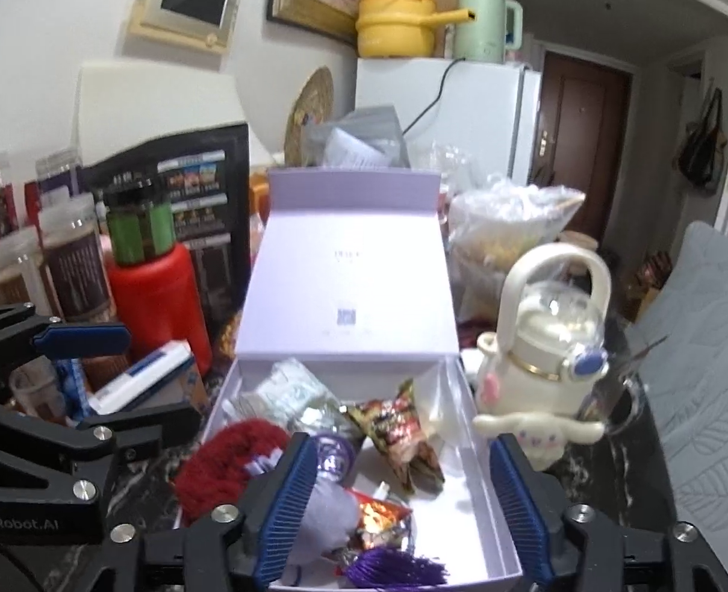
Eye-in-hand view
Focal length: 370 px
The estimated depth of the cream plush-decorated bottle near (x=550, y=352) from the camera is 22 cm.
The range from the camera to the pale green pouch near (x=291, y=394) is 30 cm.
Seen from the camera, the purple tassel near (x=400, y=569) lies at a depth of 18 cm.
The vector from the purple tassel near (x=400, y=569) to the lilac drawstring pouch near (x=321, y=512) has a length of 6 cm.
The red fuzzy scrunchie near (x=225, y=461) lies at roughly 22 cm from the camera.
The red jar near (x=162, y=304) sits 33 cm from the camera.
